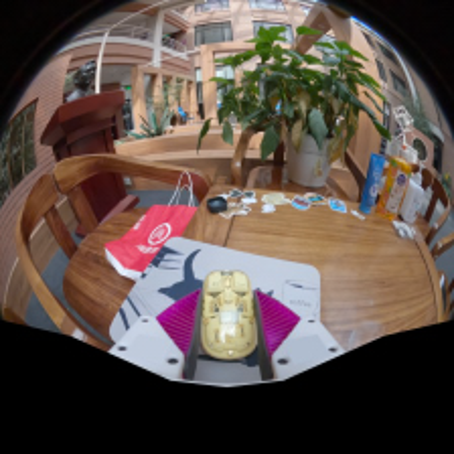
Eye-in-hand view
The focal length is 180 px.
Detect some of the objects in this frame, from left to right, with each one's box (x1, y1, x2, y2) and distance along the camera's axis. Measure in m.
- red paper bag: [105, 172, 197, 280], 0.440 m
- black computer mouse: [207, 197, 227, 213], 0.370 m
- sticker: [261, 193, 290, 205], 0.419 m
- sticker: [292, 195, 310, 211], 0.396 m
- sticker: [304, 193, 326, 205], 0.411 m
- sticker: [328, 199, 347, 213], 0.389 m

